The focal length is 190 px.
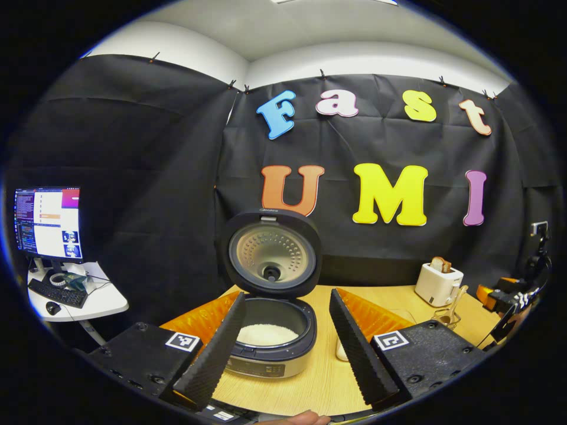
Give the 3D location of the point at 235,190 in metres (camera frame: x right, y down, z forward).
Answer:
(-0.246, -0.126, 0.940)

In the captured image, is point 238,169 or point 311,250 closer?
point 311,250

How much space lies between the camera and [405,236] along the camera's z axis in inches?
26.53

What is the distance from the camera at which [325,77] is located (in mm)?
818

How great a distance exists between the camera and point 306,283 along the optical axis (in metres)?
0.394

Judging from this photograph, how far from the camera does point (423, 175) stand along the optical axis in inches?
24.60

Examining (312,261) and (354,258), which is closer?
(312,261)

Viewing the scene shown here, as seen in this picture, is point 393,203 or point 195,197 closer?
point 393,203

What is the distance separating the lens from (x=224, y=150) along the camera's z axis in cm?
97.9

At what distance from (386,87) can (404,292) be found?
3.851ft

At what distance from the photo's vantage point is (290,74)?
0.944 meters

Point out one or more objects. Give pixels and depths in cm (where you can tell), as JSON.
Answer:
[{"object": "rice cooker", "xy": [273, 340], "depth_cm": 31.6}, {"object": "pale wood-grain table", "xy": [322, 378]}, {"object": "monitor", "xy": [48, 223]}, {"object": "small white side table", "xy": [97, 302]}]

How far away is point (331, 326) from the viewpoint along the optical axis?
46.1 centimetres

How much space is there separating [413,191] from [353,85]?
2.383 ft

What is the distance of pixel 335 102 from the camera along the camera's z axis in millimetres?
792

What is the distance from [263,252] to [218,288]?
0.795m

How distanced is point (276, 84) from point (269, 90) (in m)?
0.066

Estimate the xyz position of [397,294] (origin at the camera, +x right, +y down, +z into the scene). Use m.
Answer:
(0.489, 0.405, 0.624)
